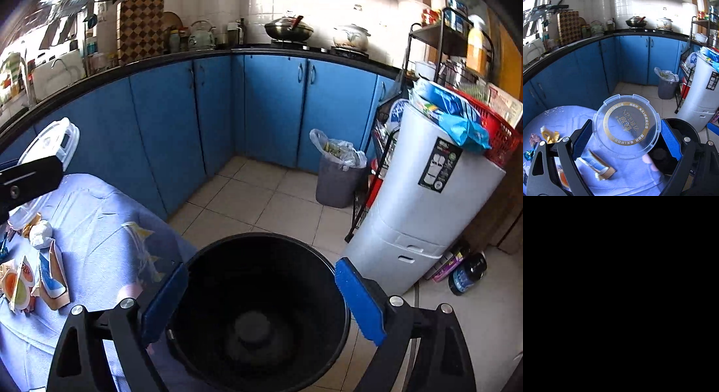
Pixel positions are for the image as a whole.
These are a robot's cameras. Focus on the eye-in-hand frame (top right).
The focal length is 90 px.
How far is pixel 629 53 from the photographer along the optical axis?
3.678 ft

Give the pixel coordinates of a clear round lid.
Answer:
(627, 126)

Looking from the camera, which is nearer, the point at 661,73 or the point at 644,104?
the point at 644,104

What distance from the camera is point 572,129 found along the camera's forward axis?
25.3cm

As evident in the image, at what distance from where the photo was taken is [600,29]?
1065 mm

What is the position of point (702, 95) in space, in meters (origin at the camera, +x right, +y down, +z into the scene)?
(0.559, -0.014, 0.463)

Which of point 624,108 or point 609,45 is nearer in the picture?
point 624,108

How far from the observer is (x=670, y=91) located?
103.4 centimetres

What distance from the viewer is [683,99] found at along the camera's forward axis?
826 millimetres

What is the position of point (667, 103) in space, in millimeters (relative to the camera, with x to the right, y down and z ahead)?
(595, 72, 1082)

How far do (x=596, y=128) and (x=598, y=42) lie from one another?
0.90m

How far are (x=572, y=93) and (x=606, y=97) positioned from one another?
1.923 feet

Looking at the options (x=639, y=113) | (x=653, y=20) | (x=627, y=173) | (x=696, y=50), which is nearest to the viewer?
(x=639, y=113)

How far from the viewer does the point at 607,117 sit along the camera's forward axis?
0.398ft

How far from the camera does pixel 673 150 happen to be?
2.63 inches

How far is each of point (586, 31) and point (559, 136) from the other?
1482 millimetres

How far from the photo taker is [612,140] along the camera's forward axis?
104 millimetres

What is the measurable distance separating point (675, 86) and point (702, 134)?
66.1 cm
